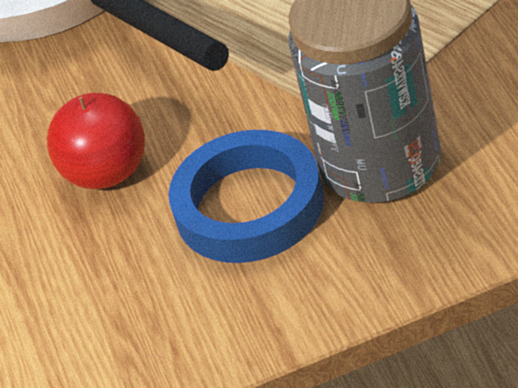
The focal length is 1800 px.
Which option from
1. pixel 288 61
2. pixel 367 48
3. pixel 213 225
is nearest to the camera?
pixel 367 48

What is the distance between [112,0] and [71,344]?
304mm

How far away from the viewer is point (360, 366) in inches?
46.93

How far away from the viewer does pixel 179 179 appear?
4.199 ft

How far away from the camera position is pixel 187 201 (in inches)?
49.70

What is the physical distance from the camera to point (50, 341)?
48.37 inches

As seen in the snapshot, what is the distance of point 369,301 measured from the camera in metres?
1.198

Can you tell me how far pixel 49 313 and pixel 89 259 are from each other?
53mm

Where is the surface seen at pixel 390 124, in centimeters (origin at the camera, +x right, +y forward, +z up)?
(8.8, 120.2, 4.6)

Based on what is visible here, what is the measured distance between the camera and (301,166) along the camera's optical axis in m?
1.265

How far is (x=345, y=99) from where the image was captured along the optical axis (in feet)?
3.882

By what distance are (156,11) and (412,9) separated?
0.238 m

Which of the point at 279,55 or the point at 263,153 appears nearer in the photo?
the point at 263,153

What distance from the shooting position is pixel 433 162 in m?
1.254

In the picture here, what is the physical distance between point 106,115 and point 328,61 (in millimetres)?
195

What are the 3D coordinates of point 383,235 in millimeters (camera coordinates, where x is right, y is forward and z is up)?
(85, 1237, -29)

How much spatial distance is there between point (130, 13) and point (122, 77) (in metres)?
0.059

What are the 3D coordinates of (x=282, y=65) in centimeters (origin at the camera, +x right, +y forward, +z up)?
(1.8, 137.5, 9.8)

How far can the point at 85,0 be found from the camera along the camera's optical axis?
1427mm

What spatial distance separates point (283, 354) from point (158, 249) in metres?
0.141

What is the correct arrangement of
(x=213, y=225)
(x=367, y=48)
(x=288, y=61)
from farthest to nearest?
1. (x=288, y=61)
2. (x=213, y=225)
3. (x=367, y=48)

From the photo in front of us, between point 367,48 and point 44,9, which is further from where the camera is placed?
point 44,9
